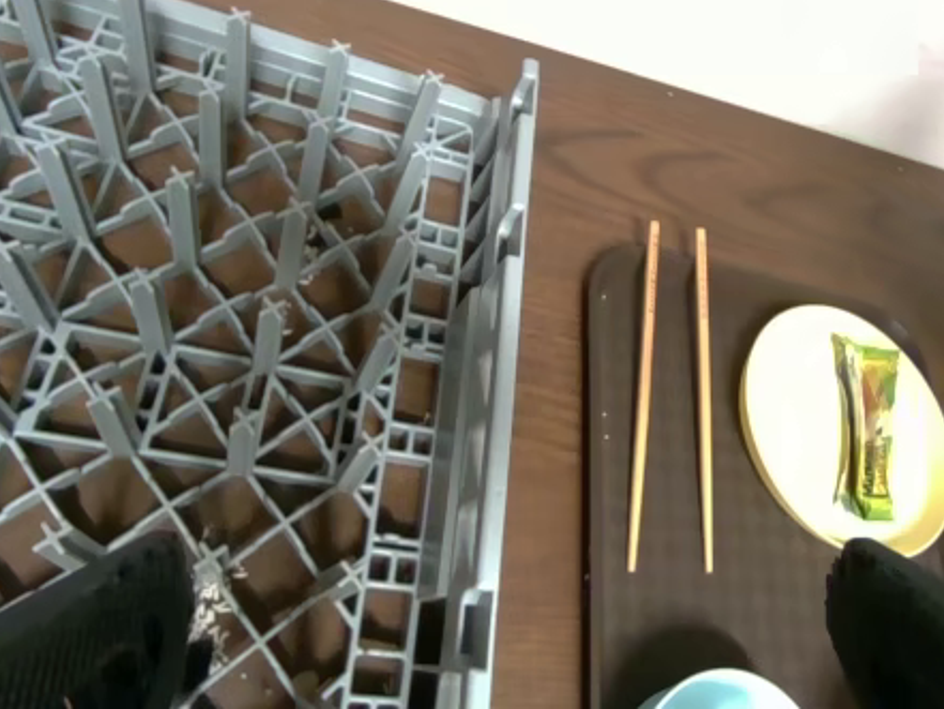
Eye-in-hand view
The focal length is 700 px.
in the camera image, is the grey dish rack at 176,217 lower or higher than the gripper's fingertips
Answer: Higher
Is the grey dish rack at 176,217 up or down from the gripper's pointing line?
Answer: Down
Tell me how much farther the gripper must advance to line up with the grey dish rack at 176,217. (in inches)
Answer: Roughly 10.1in
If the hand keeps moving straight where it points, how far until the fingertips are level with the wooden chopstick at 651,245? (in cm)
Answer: Roughly 40.2cm
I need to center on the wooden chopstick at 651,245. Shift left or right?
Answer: Right
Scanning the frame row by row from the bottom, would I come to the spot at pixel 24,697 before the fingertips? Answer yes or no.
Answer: Yes
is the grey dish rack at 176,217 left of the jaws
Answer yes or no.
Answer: Yes
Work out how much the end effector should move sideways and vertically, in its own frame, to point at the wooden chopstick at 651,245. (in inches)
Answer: 3.9in to the right and 3.8in down
